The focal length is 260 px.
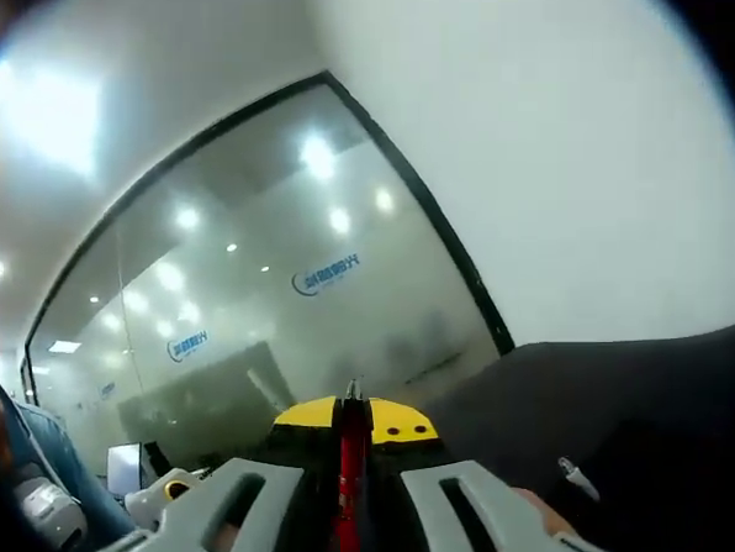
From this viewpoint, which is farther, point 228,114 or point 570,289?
point 228,114

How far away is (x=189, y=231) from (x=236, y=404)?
766 millimetres

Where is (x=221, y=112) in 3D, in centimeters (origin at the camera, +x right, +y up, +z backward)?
(-78.7, 89.6, -105.4)

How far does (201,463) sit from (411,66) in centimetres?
161.8

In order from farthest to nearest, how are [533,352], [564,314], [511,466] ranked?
1. [533,352]
2. [564,314]
3. [511,466]

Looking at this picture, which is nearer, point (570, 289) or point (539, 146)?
point (539, 146)

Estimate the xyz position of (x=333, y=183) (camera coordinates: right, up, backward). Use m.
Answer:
(-0.132, 0.365, -0.978)

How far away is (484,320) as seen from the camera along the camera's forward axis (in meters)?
0.85

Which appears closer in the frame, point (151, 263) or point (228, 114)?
point (151, 263)

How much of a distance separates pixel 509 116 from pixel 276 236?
84.8 cm

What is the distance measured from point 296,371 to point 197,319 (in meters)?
0.46

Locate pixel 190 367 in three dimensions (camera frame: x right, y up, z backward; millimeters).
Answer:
(-710, -369, -828)

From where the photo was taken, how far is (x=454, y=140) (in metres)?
0.60

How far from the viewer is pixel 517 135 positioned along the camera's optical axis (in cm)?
39.6

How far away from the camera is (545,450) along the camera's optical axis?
0.23m

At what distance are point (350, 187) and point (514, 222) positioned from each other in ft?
2.08

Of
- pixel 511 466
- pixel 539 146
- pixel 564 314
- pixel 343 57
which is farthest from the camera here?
pixel 343 57

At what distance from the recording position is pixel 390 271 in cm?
89.6

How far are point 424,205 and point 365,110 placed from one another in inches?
21.64

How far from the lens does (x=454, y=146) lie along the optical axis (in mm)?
618

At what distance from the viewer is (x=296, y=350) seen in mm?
852

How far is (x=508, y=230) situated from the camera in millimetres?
583

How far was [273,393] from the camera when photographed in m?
0.82
